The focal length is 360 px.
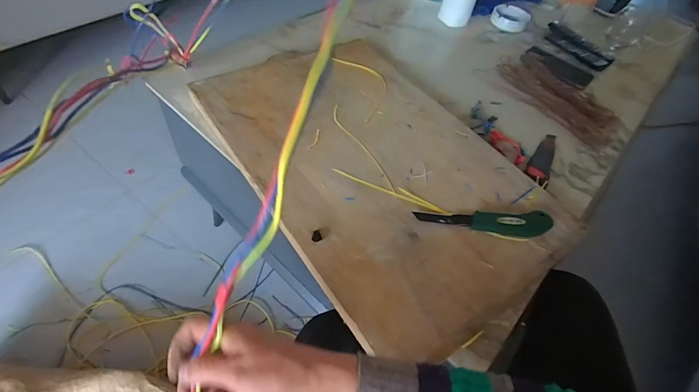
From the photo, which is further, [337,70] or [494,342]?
[337,70]

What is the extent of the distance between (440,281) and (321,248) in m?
0.16

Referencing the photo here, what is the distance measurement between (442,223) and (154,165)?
965mm

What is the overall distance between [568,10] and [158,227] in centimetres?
145.8

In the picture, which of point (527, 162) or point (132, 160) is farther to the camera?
point (132, 160)

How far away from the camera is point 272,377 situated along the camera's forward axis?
0.27 metres

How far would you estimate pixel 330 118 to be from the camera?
62.4 centimetres

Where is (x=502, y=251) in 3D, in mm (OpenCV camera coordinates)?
(211, 77, 493)

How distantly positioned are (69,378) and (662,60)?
1520mm

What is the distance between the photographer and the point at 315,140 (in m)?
0.58

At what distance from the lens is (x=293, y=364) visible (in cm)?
27.8

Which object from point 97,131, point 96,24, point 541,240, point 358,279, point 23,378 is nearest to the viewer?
point 358,279

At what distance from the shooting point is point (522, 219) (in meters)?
0.52

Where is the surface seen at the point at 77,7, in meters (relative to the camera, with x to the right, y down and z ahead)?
(-0.925, -0.643, 1.216)

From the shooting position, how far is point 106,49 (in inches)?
53.28

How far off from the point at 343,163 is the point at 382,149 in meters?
0.08

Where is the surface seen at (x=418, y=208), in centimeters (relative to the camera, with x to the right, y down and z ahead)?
(10.2, 1.9, 52.6)

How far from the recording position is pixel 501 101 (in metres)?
0.76

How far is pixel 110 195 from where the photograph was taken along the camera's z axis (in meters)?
1.08

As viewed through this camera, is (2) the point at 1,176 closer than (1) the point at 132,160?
Yes

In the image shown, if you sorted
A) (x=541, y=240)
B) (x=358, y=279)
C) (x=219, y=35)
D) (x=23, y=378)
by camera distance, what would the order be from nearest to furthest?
1. (x=358, y=279)
2. (x=541, y=240)
3. (x=23, y=378)
4. (x=219, y=35)

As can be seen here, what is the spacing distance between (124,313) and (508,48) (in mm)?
1166

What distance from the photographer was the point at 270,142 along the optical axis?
59.2 centimetres
